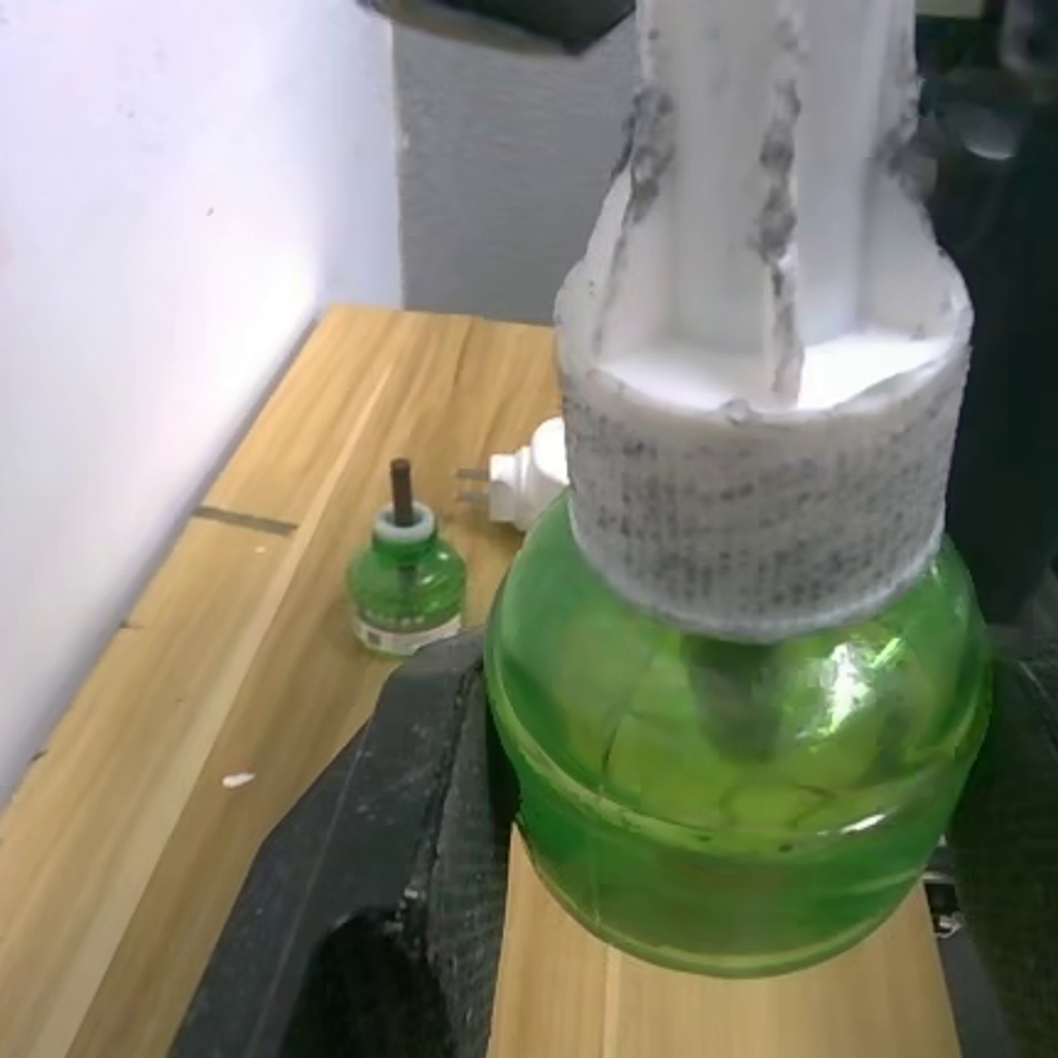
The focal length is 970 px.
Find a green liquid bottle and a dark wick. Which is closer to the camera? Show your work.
Green liquid bottle: at (735, 803), depth ≈ 6.8 cm
Dark wick: at (403, 501), depth ≈ 32.9 cm
Compare the depths: 6.8 < 32.9
Answer: green liquid bottle
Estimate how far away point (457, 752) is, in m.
0.071
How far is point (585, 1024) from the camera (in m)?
0.247
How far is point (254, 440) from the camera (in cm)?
44.9
